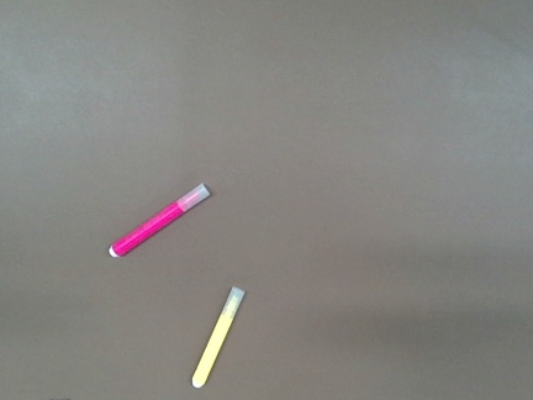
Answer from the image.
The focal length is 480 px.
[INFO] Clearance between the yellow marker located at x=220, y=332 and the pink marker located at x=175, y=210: 10.4 cm
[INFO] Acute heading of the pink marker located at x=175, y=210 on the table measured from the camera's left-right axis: 33 degrees
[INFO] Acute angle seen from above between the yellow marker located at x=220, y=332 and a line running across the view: 66 degrees
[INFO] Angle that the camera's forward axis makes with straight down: 6 degrees
